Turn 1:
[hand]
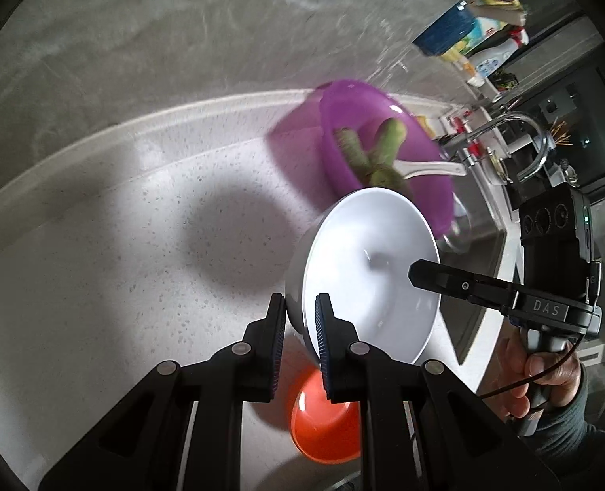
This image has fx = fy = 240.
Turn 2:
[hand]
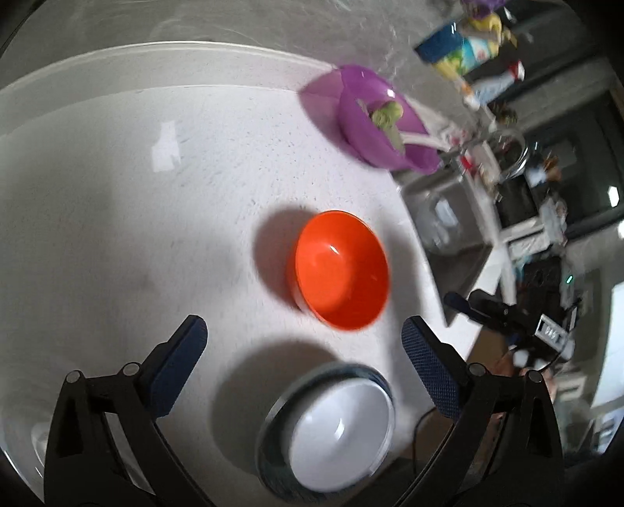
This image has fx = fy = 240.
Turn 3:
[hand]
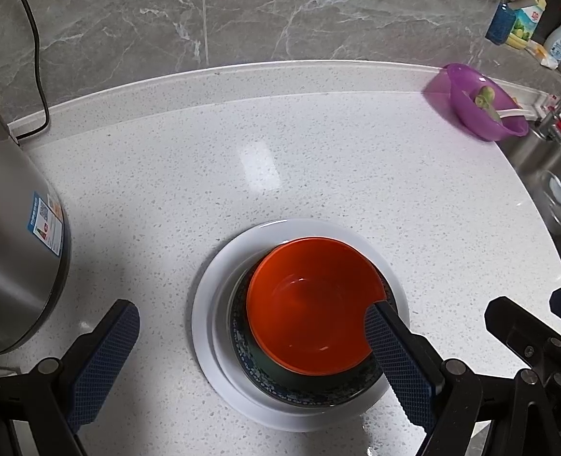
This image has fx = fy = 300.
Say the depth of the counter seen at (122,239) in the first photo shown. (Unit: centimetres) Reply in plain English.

Estimated at 16.5 cm.

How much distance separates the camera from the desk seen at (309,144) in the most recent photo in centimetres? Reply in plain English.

The depth is 46.5 cm.

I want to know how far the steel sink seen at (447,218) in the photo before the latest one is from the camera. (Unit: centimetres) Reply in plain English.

Roughly 106.2 cm from the viewpoint.

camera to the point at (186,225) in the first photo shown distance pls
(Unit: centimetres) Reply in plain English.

The point at (186,225) in the first photo shown sits about 19.6 cm away.

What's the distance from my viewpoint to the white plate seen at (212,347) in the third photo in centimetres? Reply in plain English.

Roughly 29.5 cm from the viewpoint.

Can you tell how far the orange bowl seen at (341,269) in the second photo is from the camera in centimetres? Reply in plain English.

Somewhere near 27.2 cm.

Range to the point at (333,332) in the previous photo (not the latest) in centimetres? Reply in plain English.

About 24.4 cm from the camera.

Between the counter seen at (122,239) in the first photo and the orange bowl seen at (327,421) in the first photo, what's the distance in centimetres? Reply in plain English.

Just about 25.7 cm.

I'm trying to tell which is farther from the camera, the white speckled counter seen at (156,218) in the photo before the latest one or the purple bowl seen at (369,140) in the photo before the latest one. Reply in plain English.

The purple bowl is further away.

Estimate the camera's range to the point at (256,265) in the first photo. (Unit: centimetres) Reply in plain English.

21.5 cm or so.

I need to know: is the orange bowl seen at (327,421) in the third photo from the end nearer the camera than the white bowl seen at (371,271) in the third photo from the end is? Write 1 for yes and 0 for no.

0

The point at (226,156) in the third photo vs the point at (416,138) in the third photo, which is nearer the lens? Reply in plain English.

Pretty sure it's the point at (226,156) in the third photo.

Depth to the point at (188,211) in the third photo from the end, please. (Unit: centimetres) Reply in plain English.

20.0 cm from the camera.

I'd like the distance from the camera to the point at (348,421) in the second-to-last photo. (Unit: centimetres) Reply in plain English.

That's 20.5 cm.

